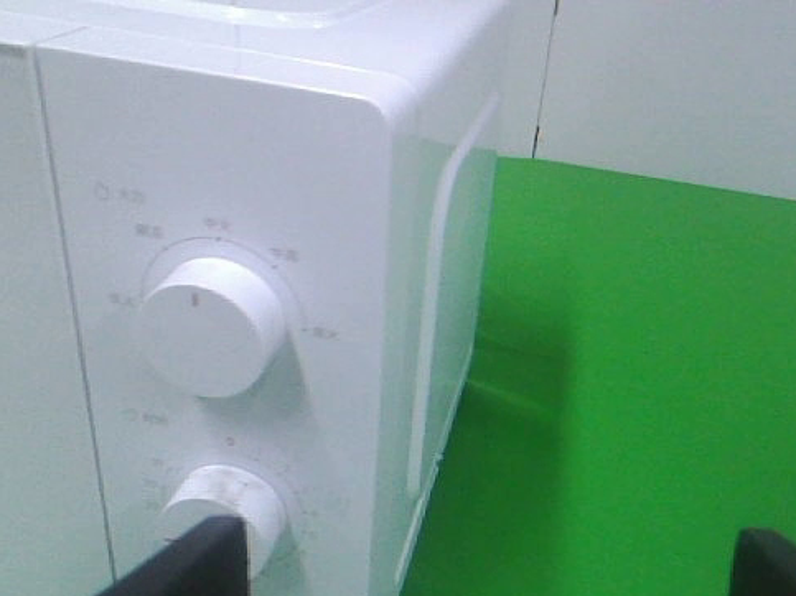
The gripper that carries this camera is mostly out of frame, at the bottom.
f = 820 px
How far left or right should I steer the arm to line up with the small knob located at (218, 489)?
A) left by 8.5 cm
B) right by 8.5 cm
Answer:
A
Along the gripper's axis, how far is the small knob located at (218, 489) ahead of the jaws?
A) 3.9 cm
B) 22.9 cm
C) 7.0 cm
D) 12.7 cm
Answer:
D
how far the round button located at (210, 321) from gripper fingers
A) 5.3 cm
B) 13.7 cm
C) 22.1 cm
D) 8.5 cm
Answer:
B
